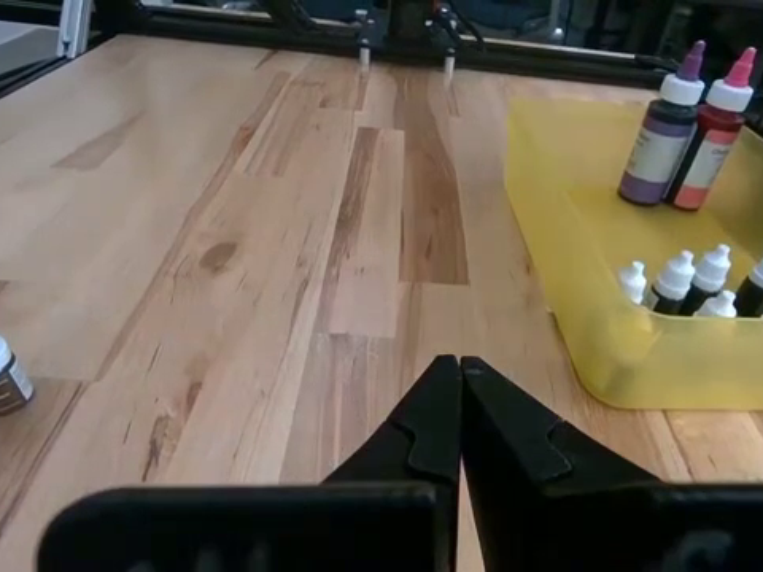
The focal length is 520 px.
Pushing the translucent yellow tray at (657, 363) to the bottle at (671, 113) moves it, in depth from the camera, farther
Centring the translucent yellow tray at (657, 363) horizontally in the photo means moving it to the left.
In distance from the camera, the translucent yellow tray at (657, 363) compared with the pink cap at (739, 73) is closer.
